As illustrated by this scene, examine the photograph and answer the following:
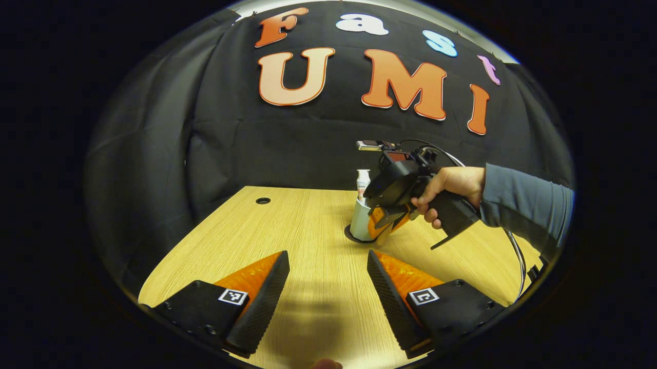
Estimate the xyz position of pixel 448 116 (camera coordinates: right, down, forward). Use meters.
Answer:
(0.552, -0.372, 0.531)

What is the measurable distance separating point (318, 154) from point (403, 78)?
51.7 centimetres

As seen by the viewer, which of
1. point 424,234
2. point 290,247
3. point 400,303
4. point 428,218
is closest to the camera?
point 400,303

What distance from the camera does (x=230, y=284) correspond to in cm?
8.1

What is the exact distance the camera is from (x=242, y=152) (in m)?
0.641

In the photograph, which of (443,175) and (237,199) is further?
(237,199)

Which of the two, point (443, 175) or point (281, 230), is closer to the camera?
point (443, 175)

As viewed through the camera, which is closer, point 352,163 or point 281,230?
point 281,230

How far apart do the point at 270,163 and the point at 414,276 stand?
67.7 cm

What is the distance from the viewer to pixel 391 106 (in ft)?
1.769

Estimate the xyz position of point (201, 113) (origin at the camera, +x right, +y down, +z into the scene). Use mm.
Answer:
(-534, -358, 469)

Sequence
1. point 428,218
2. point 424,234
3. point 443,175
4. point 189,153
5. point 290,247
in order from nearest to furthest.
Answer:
point 443,175
point 428,218
point 290,247
point 424,234
point 189,153

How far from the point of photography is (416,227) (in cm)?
45.9

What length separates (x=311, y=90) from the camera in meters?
0.519

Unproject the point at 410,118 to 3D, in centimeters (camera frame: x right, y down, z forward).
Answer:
(34.1, -32.7, 55.8)

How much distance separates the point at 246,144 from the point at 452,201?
2.385ft

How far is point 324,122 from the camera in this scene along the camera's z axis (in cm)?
58.6

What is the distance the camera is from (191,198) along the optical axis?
542 mm

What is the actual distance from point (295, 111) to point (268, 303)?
652 mm

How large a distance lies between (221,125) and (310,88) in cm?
40.7

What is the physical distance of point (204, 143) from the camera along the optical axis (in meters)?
0.521

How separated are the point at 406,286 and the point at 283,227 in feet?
1.316

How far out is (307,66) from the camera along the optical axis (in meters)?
0.469
